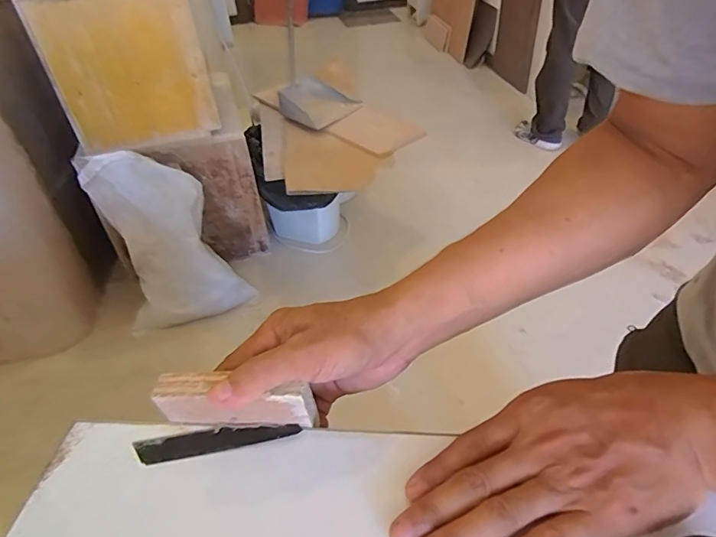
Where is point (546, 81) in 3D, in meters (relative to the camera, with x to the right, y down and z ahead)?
(0.764, -0.758, 1.920)

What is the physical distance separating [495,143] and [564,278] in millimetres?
2295

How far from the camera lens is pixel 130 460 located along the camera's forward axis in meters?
0.284

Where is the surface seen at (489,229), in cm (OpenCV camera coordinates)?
(9.0, -2.6, 32.2)

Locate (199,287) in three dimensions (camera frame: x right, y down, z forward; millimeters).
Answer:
(-485, 57, 1448)

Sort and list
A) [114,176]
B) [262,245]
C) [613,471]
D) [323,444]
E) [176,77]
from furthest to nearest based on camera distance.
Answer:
[262,245] → [176,77] → [114,176] → [323,444] → [613,471]

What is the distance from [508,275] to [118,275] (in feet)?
5.313

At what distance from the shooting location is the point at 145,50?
4.174 feet

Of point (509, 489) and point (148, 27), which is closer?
point (509, 489)

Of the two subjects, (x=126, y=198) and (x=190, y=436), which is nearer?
(x=190, y=436)

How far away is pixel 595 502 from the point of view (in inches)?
9.00

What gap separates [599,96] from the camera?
1.998m

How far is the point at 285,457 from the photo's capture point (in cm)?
27.8

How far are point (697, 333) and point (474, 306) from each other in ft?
0.914

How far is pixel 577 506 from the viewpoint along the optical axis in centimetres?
23.0

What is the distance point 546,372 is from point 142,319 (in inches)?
47.97

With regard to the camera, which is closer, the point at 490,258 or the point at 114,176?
the point at 490,258

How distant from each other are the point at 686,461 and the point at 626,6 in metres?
0.248

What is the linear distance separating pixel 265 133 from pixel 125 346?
0.812m

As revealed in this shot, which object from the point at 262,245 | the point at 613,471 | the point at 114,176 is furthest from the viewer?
the point at 262,245

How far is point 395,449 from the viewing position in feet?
0.919

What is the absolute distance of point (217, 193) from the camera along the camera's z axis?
1.515 metres

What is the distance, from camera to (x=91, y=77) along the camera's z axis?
121.2 centimetres
